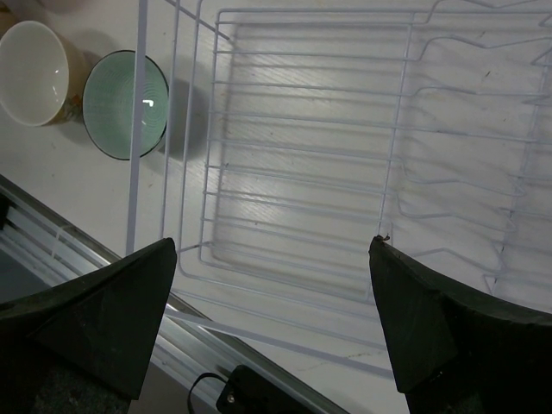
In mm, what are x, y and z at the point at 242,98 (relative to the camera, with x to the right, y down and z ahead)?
(-44, -117, 372)

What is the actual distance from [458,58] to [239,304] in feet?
1.127

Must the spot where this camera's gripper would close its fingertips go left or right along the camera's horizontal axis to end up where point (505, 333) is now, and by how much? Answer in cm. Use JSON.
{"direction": "right", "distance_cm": 4.4}

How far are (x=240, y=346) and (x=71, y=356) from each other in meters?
0.356

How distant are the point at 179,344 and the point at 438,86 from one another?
0.417 m

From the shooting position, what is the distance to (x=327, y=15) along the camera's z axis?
0.337m

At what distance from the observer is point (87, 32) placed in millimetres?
423

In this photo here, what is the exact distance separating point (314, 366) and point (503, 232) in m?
0.242

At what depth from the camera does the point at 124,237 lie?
1.446ft

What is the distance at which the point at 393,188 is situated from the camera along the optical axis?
13.26 inches

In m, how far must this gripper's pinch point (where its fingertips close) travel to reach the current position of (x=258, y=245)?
0.240

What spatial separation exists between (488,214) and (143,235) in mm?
389

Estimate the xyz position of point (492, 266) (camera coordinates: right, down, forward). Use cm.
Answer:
(19.8, 5.8, 31.8)

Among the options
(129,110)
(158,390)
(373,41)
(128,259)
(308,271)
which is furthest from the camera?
(158,390)

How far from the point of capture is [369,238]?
0.349m

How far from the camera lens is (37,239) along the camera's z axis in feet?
1.592

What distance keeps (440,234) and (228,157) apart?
236 mm

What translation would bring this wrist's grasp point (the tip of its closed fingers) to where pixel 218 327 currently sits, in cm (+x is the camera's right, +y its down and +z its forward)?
(-4.9, 8.5, 13.7)

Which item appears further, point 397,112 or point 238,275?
point 238,275

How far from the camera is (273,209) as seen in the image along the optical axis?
1.233ft

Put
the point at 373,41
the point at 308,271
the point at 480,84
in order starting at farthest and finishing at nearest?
1. the point at 308,271
2. the point at 373,41
3. the point at 480,84

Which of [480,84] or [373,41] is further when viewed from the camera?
[373,41]

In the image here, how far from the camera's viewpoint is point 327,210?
358 mm

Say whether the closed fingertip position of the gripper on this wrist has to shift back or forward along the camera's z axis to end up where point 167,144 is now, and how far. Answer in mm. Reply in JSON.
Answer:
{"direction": "forward", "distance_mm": 174}

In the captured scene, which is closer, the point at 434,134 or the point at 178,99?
the point at 434,134

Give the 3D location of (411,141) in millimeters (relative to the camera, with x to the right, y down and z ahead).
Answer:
(125, -61, 327)

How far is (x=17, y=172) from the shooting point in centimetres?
48.6
